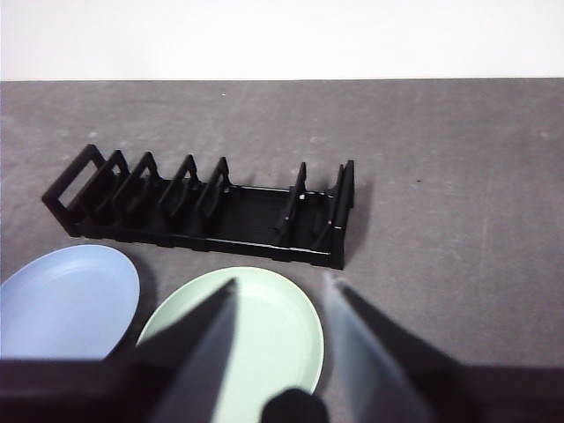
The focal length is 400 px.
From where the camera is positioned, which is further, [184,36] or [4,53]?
[4,53]

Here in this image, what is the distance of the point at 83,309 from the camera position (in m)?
0.49

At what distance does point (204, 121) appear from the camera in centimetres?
75.0

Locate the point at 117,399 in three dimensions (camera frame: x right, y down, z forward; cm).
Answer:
(-2.2, 2.5, 5.2)

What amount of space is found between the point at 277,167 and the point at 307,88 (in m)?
0.24

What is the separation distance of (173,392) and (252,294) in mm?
416

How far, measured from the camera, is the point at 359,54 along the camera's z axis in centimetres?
75.4

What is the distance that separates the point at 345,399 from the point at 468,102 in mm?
541

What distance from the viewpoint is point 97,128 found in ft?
2.54

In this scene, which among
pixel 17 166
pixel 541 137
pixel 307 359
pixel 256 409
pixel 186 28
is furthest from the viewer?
pixel 186 28

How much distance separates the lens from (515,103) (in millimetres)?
672

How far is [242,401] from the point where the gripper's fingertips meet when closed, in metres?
0.32

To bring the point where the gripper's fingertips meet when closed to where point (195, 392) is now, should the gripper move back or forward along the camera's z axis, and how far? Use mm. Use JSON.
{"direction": "back", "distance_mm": 48}

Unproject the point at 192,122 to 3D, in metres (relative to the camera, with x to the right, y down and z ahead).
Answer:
(-0.183, -0.167, 0.752)

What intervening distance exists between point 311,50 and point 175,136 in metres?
0.31

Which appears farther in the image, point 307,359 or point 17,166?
point 17,166

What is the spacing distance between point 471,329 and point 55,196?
21.49 inches

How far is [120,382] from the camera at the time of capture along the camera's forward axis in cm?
5.4

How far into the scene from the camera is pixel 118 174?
2.010 feet

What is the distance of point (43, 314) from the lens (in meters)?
0.49

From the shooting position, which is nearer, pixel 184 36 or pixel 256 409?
pixel 256 409

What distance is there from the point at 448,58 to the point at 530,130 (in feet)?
0.66

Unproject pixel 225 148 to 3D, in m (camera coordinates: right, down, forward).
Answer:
(-0.111, -0.107, 0.687)

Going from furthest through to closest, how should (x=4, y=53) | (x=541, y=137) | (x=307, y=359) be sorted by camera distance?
1. (x=4, y=53)
2. (x=541, y=137)
3. (x=307, y=359)

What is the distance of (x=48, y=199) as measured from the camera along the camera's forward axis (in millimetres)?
536

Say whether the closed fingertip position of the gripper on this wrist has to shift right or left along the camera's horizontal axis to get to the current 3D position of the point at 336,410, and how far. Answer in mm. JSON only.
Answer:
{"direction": "right", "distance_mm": 46}

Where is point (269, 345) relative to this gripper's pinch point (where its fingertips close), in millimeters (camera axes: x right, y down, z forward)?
(-22, 122, 303)
